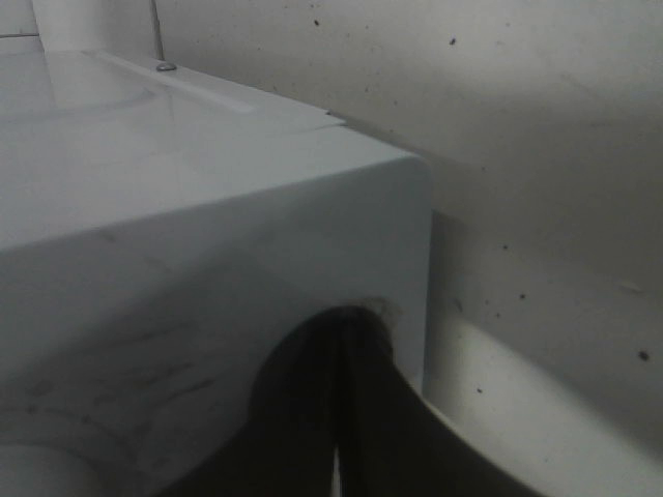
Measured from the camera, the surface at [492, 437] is 13.7 cm away.
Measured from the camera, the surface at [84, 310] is 7.5 cm away.
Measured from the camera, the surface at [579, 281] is 10.4 cm away.
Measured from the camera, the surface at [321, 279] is 9.8 cm away.
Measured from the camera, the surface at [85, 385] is 7.9 cm away.
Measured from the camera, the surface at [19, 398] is 7.4 cm away.
